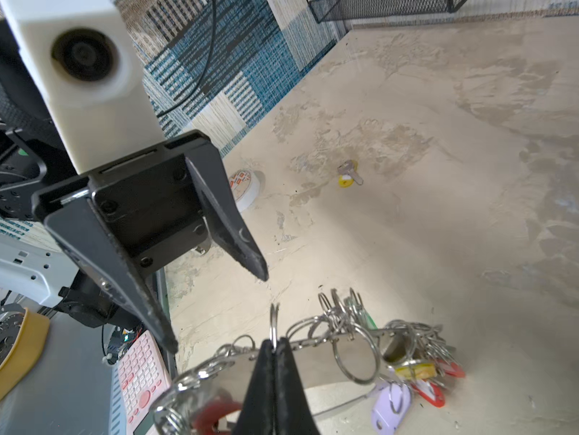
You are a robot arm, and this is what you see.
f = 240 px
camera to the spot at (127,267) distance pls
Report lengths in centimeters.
10.3
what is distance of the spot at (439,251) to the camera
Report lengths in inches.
10.6
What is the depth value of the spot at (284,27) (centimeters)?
63.0
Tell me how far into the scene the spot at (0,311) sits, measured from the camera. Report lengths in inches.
24.4
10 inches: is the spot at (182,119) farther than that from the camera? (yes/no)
yes
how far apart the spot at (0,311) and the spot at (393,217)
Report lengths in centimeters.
100.0
